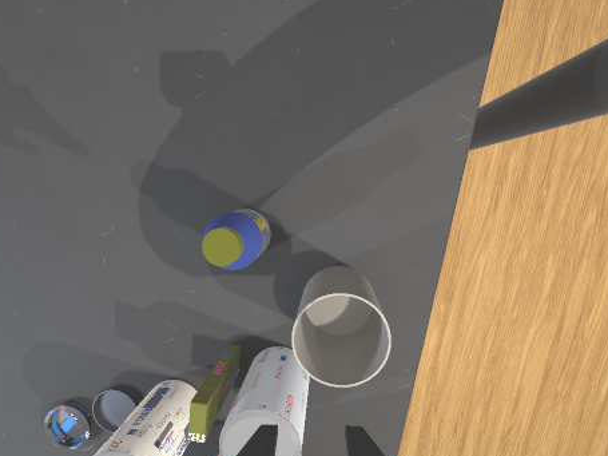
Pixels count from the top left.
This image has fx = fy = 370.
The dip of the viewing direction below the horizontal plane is 82°.
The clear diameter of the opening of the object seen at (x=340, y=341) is 74 mm.
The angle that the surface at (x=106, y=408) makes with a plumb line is 88°.
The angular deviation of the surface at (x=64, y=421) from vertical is 90°.
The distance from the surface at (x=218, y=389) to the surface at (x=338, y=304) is 144 mm.
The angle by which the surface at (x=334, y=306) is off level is 0°.
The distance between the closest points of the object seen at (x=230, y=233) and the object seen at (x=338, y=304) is 56 mm.
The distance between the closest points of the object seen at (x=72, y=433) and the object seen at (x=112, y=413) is 6 mm.
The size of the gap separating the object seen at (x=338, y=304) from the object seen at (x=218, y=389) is 80 mm.
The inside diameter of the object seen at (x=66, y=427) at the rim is 48 mm.
